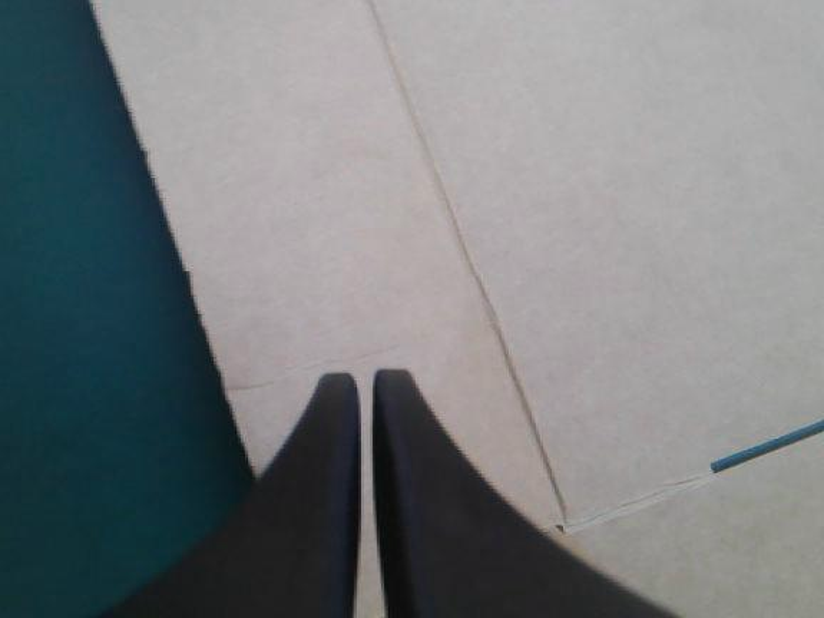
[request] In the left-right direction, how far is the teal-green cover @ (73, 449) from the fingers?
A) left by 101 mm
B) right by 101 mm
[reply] A)
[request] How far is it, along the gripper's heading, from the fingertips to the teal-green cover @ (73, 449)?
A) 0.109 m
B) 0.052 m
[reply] A)
